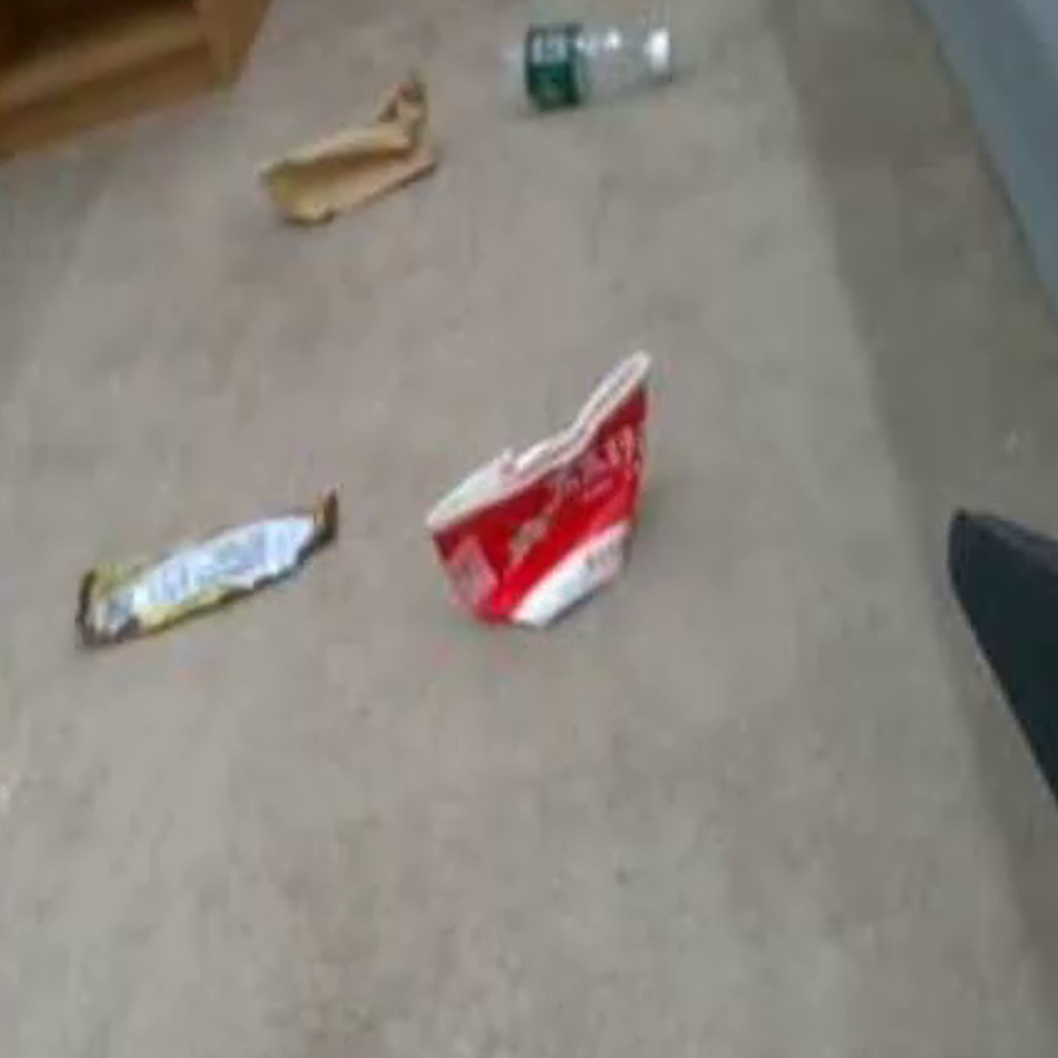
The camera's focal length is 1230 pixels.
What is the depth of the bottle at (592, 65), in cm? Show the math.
True span: about 16.6 cm
Opposite edges: (509, 65), (673, 65)
Span in pixels = 673 - 509 = 164 px
Distance = focal length * true span / span in pixels = 1230 * 16.6 / 164 = 124.5 cm
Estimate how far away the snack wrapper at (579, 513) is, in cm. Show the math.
True span: about 8.9 cm
Opposite edges: (531, 449), (621, 568)
Span in pixels = sqrt((621 - 531)^2 + (568 - 449)^2) = 149 px
Distance = focal length * true span / span in pixels = 1230 * 8.9 / 149 = 73.5 cm
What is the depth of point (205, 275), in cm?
127.1
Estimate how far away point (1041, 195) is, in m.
0.785
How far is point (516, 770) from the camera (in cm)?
71.2
